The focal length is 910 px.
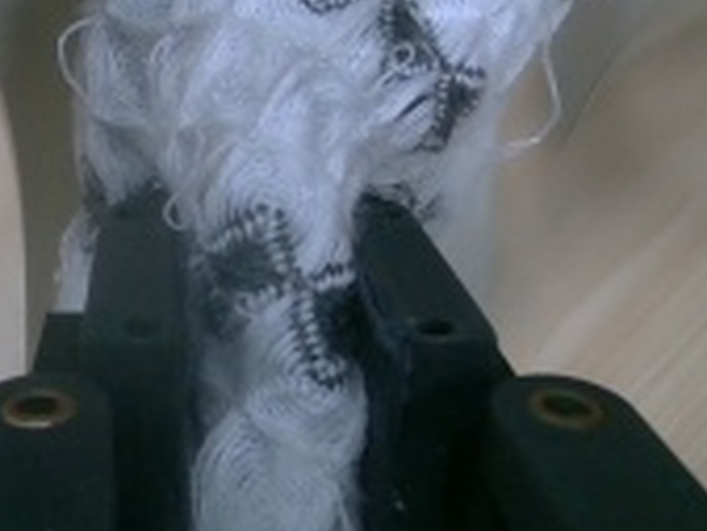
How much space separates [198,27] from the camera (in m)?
0.093

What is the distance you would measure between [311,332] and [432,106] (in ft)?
0.095

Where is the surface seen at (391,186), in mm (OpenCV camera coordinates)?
(4, -9, 100)

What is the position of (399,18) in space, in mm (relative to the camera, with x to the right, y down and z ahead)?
(5, -26, 97)

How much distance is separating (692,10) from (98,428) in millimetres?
217

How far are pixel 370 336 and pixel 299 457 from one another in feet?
0.042

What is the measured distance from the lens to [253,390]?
8.5 centimetres

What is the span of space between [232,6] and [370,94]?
1.7 centimetres

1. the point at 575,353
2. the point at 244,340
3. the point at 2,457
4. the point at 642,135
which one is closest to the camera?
the point at 2,457

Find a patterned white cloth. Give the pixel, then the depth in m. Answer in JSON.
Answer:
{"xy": [324, 2], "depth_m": 0.095}

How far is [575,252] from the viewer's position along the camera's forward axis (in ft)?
0.673

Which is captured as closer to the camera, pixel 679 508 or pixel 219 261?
pixel 679 508

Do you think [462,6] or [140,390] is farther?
[462,6]

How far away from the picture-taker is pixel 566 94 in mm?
223

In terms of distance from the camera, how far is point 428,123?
0.326 ft

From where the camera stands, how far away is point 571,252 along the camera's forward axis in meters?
0.205

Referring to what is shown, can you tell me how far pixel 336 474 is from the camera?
85 millimetres

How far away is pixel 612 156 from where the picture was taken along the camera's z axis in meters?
0.218
